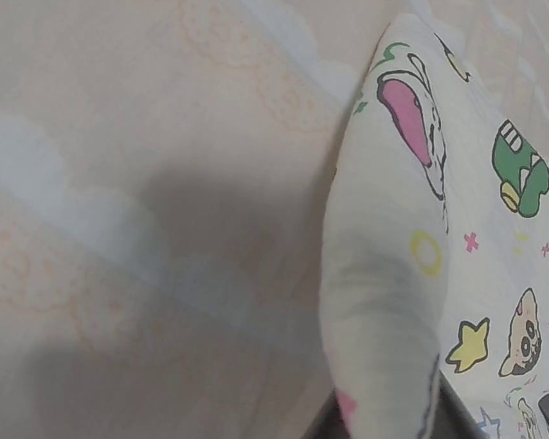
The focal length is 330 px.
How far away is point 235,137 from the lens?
9.3 cm

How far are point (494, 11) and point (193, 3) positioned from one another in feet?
0.653

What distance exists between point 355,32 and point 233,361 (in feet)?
0.383

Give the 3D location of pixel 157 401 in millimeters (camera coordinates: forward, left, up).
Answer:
(83, 32, -45)

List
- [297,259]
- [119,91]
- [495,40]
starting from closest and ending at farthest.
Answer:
[119,91]
[297,259]
[495,40]

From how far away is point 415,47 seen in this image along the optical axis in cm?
11.1

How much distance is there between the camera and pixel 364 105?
97mm

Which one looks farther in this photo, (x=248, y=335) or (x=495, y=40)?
(x=495, y=40)

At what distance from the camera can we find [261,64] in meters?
0.096

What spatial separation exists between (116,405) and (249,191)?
6.5 centimetres

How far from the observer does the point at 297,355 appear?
0.100 meters

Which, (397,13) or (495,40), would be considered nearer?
(397,13)

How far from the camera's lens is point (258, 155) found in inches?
3.78

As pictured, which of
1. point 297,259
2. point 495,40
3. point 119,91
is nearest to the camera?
point 119,91

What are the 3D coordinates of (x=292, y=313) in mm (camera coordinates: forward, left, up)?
(100, -4, -28)

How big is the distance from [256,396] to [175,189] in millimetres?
60

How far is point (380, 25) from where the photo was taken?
117mm

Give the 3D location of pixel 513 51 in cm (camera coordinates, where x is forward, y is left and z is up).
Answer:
(17.3, -15.9, 12.0)

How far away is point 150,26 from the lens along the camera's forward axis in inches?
3.24

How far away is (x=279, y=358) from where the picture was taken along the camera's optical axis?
9.7 centimetres

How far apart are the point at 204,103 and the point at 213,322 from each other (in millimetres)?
57

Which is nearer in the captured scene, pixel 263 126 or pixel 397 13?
pixel 263 126

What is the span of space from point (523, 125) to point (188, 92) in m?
0.208
